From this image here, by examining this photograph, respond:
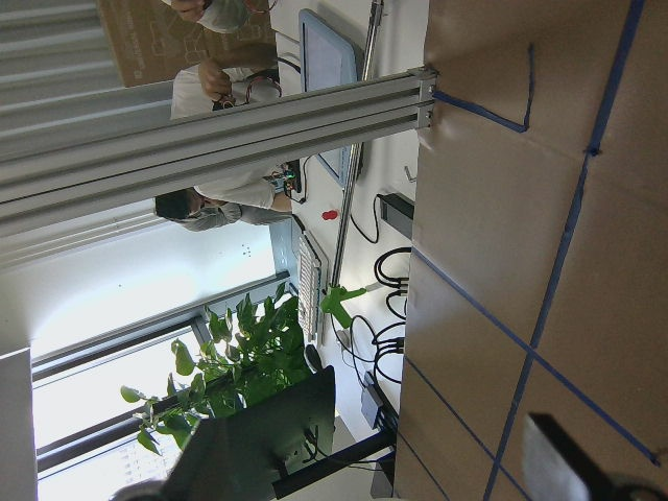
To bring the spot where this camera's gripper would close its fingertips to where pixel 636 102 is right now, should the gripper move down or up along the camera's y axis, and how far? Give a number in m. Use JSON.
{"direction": "up", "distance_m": 0.171}

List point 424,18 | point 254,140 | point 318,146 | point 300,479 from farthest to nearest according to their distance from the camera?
point 300,479
point 424,18
point 318,146
point 254,140

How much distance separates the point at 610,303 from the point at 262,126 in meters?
0.37

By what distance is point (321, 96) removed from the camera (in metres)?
0.51

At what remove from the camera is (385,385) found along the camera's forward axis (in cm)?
115.3

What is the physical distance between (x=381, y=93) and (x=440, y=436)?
60.5 centimetres

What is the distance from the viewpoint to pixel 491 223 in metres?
0.56

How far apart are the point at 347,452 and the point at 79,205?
0.95 m

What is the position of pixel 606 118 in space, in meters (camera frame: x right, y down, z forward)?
(0.221, -0.108, 0.395)

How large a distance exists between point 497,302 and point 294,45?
29.18 inches

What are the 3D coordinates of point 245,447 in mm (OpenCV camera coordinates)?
(-197, 429, 1058)

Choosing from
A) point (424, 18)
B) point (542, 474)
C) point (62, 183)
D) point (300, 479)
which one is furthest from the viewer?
point (300, 479)

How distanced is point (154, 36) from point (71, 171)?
2514 mm

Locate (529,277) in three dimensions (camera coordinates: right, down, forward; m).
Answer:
(0.211, 0.029, 0.531)

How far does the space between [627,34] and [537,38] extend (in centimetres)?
8.5

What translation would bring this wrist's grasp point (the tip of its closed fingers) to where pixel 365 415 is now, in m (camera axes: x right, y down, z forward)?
(0.069, 0.394, 1.165)

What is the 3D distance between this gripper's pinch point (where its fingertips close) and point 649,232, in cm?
34.2

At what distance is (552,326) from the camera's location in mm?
522

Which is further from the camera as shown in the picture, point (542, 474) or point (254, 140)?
point (254, 140)

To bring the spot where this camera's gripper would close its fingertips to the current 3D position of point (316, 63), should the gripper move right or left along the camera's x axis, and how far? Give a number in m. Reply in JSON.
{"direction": "left", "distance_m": 0.048}

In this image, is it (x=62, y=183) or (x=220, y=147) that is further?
(x=220, y=147)

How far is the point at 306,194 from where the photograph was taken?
1.26 m

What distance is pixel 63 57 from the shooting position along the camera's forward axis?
9.226ft

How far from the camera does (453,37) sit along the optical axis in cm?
51.9

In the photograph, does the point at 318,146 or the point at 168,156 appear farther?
the point at 318,146

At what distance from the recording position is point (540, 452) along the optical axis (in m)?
0.13

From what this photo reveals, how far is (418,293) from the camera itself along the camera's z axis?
762 millimetres
